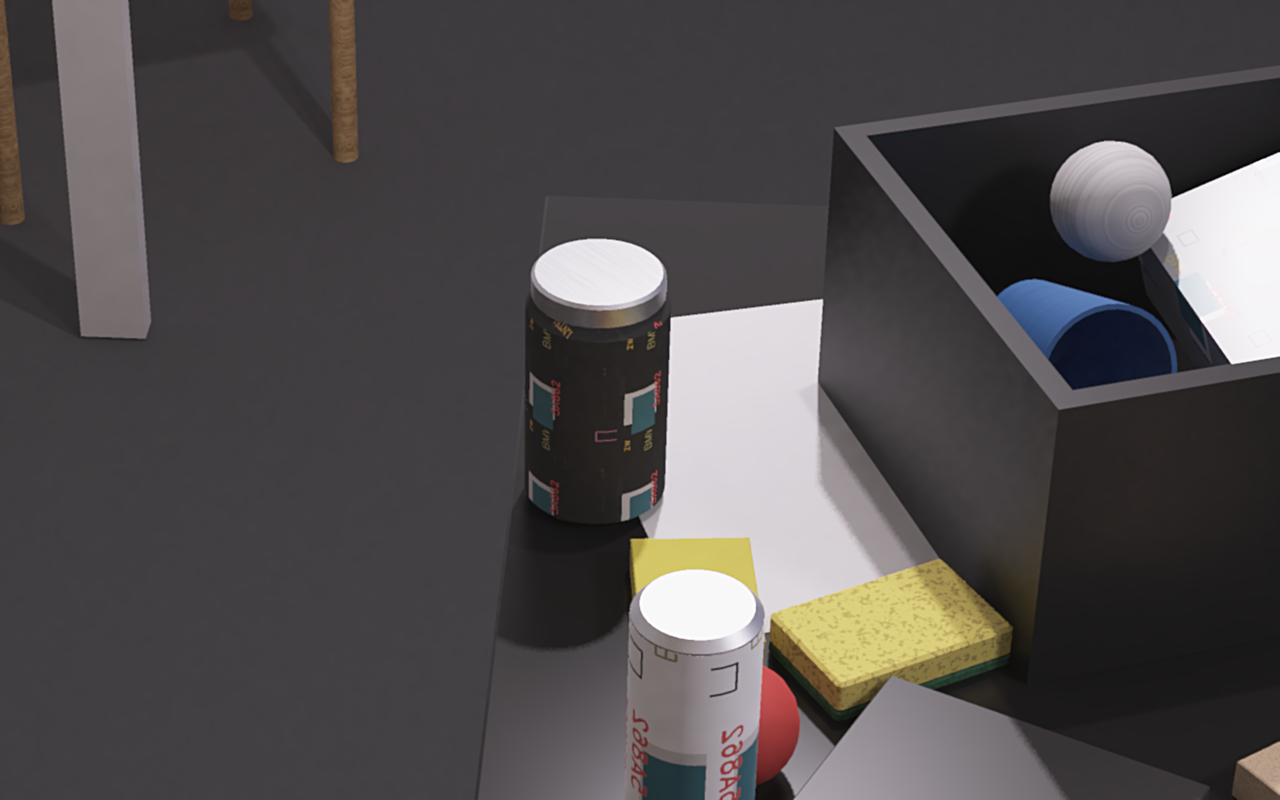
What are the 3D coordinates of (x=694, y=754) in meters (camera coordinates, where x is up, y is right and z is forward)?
(-0.139, 0.021, 1.239)

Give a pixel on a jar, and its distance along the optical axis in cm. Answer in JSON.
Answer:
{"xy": [596, 382], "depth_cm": 167.6}

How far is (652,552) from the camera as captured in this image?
168.1 centimetres

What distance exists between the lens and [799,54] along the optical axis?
12.354ft

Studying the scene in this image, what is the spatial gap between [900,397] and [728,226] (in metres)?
0.31

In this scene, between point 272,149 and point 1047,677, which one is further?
point 272,149

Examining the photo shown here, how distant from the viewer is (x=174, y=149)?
3.53m

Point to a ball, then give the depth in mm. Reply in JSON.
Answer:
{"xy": [1111, 201], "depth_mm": 1716}

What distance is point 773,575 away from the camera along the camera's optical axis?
170.0 centimetres

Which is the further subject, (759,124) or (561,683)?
(759,124)

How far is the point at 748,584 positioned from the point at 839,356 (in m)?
0.21

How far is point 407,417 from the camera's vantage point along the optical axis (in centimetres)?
309.0

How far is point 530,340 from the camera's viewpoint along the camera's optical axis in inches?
66.51

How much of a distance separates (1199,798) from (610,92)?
2.24 metres

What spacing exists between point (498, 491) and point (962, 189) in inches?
48.92

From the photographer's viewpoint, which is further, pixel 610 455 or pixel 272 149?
pixel 272 149

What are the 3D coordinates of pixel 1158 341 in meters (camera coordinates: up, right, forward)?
(0.031, 0.274, 1.667)

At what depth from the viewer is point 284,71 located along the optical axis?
12.128 ft

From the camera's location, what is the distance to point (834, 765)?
1533mm
